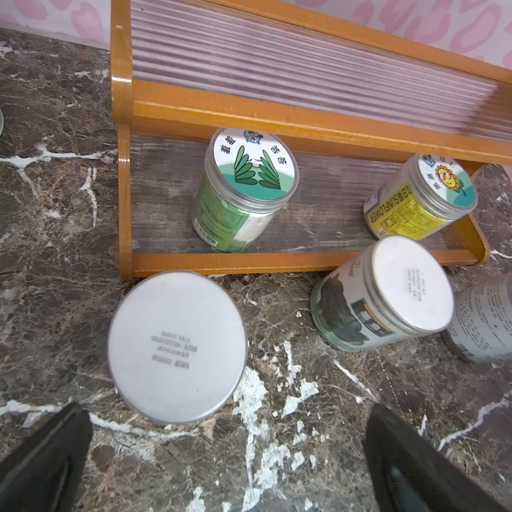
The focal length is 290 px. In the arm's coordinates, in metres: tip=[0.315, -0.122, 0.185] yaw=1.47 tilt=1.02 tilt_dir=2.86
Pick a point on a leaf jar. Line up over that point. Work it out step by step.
Leaf jar: at (253, 176)
Where the gripper would land: (187, 422)
Gap right in the image ≈ 0.040 m
Gap up in the image ≈ 0.167 m
Image right, in the arm's axes = (cos(yaw), sin(yaw)) = (cos(1.47), sin(1.47)) = (0.101, 0.995)
Image up, in the arm's axes = (-sin(yaw), cos(yaw)) = (-0.995, 0.101)
Move = gap right * image right + gap up * image up = 0.040 * (0.101, 0.995) + 0.167 * (-0.995, 0.101) = (-0.162, 0.057) m
Target = tip + move = (0.315, -0.122) + (-0.162, 0.057) = (0.153, -0.065) m
Length of the move = sqrt((-0.162)^2 + 0.057^2) = 0.172 m
Lined up to begin with (within 0.02 m)? 0.172 >= 0.02, so no
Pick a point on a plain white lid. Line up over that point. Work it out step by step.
Plain white lid: at (398, 254)
Where the gripper would land: (187, 422)
Gap right in the image ≈ 0.179 m
Gap up in the image ≈ 0.124 m
Image right, in the arm's axes = (cos(yaw), sin(yaw)) = (cos(1.47), sin(1.47)) = (0.101, 0.995)
Image up, in the arm's axes = (-sin(yaw), cos(yaw)) = (-0.995, 0.101)
Move = gap right * image right + gap up * image up = 0.179 * (0.101, 0.995) + 0.124 * (-0.995, 0.101) = (-0.105, 0.191) m
Target = tip + move = (0.315, -0.122) + (-0.105, 0.191) = (0.210, 0.069) m
Length of the move = sqrt((-0.105)^2 + 0.191^2) = 0.218 m
Lined up to begin with (within 0.02 m)? 0.218 >= 0.02, so no
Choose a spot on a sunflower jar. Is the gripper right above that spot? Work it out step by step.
Sunflower jar: at (426, 196)
Where the gripper would land: (187, 422)
Gap right in the image ≈ 0.243 m
Gap up in the image ≈ 0.200 m
Image right, in the arm's axes = (cos(yaw), sin(yaw)) = (cos(1.47), sin(1.47)) = (0.101, 0.995)
Image up, in the arm's axes = (-sin(yaw), cos(yaw)) = (-0.995, 0.101)
Move = gap right * image right + gap up * image up = 0.243 * (0.101, 0.995) + 0.200 * (-0.995, 0.101) = (-0.174, 0.262) m
Target = tip + move = (0.315, -0.122) + (-0.174, 0.262) = (0.141, 0.140) m
Length of the move = sqrt((-0.174)^2 + 0.262^2) = 0.315 m
Lined up (within 0.02 m)? 0.315 >= 0.02, so no
